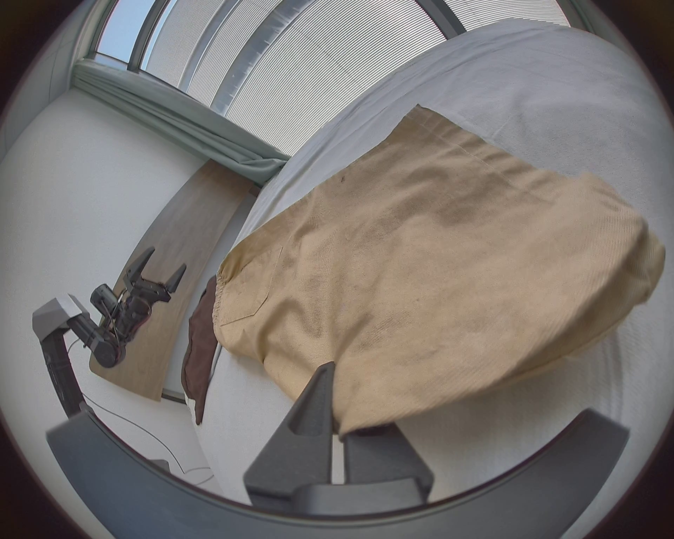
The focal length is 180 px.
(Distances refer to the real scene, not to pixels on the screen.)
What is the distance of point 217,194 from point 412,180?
4.231 ft

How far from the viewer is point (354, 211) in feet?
0.66

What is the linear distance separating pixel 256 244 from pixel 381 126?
1.050ft

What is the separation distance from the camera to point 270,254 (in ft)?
0.97

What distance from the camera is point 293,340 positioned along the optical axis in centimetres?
15.6

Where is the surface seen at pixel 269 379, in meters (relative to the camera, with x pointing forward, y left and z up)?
(0.185, 0.077, -0.126)

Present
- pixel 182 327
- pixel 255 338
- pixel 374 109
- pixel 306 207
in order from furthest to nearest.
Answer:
pixel 182 327 → pixel 374 109 → pixel 306 207 → pixel 255 338

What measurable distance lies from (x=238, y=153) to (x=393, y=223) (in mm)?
1309

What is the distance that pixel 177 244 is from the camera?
2.576ft

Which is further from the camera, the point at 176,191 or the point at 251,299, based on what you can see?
the point at 176,191

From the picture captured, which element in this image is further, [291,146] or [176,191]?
[291,146]

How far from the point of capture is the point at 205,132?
826mm

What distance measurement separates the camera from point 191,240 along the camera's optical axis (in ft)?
2.78

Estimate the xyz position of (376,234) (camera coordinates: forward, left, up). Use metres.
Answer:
(0.162, -0.037, 0.033)

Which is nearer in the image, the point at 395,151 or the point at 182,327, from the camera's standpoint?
the point at 395,151

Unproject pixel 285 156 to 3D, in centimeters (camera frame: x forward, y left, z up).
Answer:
(107.7, 33.7, 76.5)

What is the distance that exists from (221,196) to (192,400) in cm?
115.4

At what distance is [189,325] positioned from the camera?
1.510ft

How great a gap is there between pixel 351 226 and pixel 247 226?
0.83m

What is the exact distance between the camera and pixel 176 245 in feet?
2.55

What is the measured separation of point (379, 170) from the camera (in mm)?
202

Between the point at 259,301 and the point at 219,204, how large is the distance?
44.02 inches

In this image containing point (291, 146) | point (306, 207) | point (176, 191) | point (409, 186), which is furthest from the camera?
point (291, 146)
